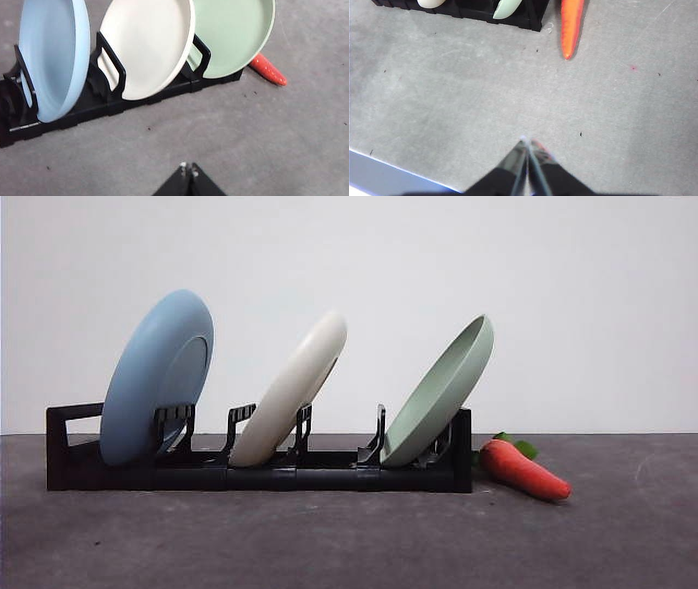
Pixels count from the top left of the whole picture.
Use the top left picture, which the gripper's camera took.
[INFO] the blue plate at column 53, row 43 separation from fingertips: 39.6 centimetres
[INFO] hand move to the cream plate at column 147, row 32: left by 6.8 centimetres / up by 0.3 centimetres / forward by 42.1 centimetres
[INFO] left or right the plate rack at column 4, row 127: left
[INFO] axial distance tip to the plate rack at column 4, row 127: 26.3 centimetres
